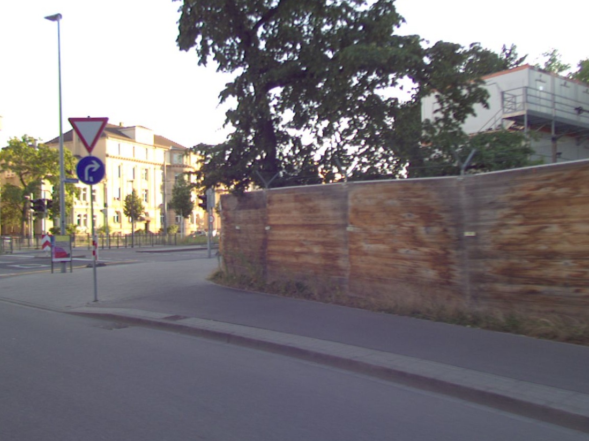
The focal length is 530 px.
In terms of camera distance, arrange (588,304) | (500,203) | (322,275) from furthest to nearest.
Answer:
(322,275) → (500,203) → (588,304)

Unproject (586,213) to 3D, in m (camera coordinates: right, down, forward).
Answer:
(3.52, -0.08, 6.84)

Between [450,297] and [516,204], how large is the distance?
166 cm

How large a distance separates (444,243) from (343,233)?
2125 millimetres

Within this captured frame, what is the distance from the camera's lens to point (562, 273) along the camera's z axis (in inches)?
280

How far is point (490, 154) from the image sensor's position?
12200 mm

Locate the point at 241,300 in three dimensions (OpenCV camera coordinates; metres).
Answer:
(-1.03, 1.50, 10.24)

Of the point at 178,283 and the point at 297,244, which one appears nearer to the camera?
the point at 297,244

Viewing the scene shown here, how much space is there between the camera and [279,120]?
512 inches

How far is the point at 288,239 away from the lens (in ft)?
36.9

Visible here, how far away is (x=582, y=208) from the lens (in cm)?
688

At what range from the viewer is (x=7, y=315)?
30.4ft

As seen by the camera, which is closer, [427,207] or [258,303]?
[427,207]

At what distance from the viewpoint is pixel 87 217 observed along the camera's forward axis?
77436 millimetres

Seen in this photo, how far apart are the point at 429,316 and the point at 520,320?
1223 millimetres

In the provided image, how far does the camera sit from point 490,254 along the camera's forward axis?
7.85 meters

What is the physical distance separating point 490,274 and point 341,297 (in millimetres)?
2814

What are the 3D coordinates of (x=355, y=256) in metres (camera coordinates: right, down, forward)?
(1.08, 0.63, 9.83)

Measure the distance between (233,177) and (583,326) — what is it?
25.5 feet

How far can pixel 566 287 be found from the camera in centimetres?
707

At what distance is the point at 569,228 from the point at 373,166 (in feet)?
16.5

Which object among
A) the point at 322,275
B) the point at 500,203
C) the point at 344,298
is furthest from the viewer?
the point at 322,275
